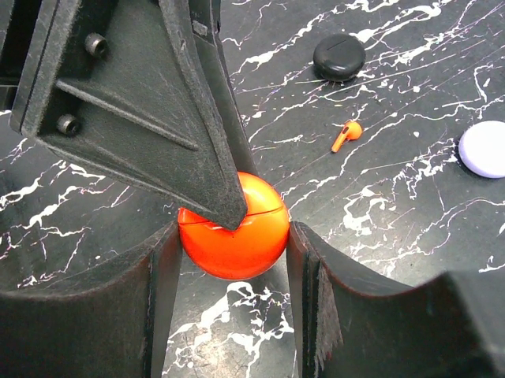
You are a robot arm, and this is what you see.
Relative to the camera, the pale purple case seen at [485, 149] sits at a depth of twenty-five centimetres.
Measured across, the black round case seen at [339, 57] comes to five centimetres.
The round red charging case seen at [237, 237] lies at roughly thirteen centimetres from the camera.
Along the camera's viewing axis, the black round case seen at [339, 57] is twenty-nine centimetres out.
